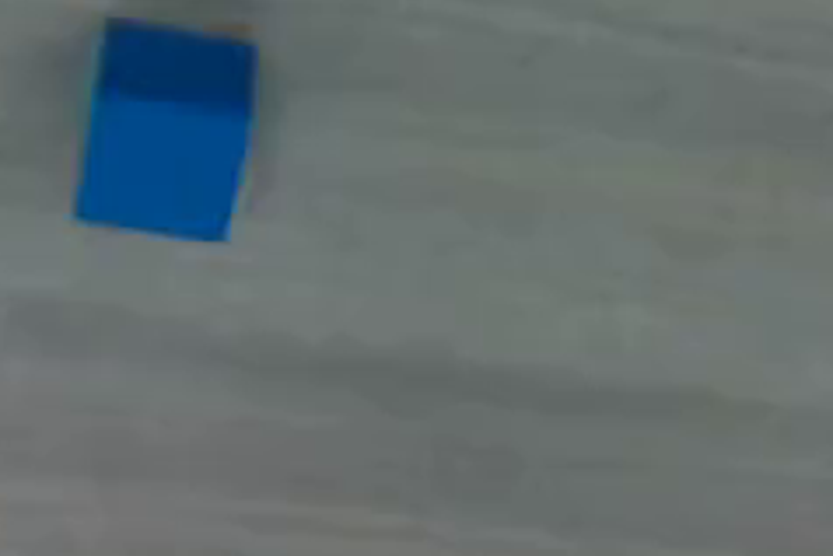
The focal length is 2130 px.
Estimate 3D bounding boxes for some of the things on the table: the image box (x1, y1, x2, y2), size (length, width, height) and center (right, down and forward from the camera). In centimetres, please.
blue cube: [74, 21, 256, 241], [2.6, 2.5, 2.6], [-4.1, -2.6, 35.1] cm

